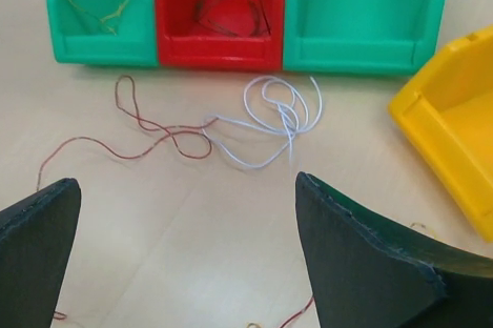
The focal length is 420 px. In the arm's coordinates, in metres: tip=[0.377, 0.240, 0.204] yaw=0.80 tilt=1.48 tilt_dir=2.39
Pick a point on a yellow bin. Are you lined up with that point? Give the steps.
Yellow bin: at (466, 108)
Spot straight below the gripper: (253, 301)
Error right in the picture ≈ 0.184 m
Error up in the picture ≈ 0.136 m
Picture right, in the arm's axes = (cos(yaw), sin(yaw)) = (cos(0.80), sin(0.80)) = (0.697, 0.717)
Picture up, in the arm's axes = (-sin(yaw), cos(yaw)) = (-0.717, 0.697)
Move = error right × picture right + error up × picture up = 0.184 × (0.697, 0.717) + 0.136 × (-0.717, 0.697) = (0.031, 0.227) m
Target = tip + move = (0.377, 0.240) + (0.031, 0.227) = (0.408, 0.467) m
Length of the move = √(0.031² + 0.227²) = 0.229 m
Lined up (within 0.02 m)? 0.229 ≥ 0.02, so no
